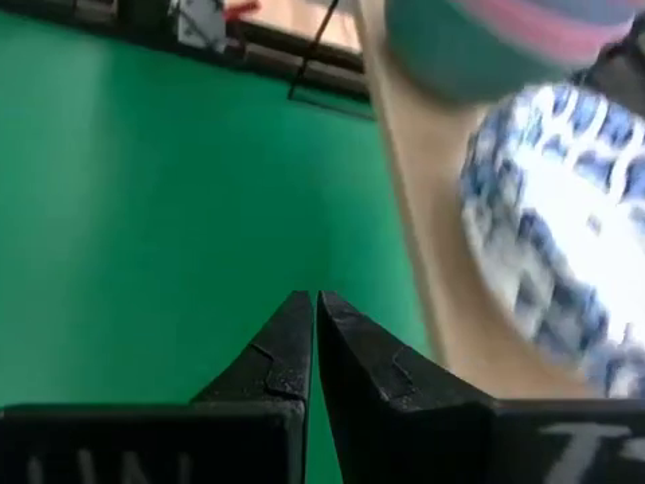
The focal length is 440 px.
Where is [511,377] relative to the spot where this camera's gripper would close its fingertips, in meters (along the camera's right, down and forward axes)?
(0.090, 0.047, 0.110)

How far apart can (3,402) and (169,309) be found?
0.12m

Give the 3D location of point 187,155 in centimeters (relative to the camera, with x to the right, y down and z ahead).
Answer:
(-12.4, -8.0, 39.4)

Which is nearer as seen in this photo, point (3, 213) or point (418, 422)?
point (418, 422)

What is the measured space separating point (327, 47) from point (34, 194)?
15.07 inches

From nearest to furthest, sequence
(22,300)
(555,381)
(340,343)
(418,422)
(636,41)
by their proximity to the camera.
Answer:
(418,422)
(340,343)
(555,381)
(22,300)
(636,41)

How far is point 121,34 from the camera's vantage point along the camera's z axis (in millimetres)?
426

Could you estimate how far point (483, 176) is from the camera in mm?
204

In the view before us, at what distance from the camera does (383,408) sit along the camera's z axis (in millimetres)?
64

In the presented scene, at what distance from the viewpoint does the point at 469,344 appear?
0.22 metres

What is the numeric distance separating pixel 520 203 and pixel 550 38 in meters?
0.13

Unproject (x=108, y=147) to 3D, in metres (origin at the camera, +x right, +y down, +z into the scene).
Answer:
(-0.184, -0.082, 0.361)

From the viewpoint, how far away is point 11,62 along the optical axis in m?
0.36

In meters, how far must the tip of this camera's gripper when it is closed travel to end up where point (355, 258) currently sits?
0.31

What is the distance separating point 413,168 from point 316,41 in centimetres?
33.6

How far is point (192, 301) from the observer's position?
32.5cm

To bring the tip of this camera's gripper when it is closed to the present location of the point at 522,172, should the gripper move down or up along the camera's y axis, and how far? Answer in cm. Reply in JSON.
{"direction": "up", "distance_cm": 4.8}

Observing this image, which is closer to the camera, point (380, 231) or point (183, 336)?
point (183, 336)

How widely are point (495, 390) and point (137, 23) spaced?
44.5 centimetres

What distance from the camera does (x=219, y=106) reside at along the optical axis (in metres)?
0.44

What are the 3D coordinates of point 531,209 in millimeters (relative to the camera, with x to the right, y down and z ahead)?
(84, -13, 186)

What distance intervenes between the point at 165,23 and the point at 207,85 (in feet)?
0.24

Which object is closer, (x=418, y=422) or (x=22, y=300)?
(x=418, y=422)

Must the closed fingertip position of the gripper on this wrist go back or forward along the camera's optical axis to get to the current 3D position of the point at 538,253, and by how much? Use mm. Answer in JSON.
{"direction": "forward", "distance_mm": 69}

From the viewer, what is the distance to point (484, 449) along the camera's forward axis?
0.04 m

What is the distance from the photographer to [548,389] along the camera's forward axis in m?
0.22

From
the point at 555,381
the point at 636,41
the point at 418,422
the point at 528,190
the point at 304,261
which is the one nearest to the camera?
the point at 418,422
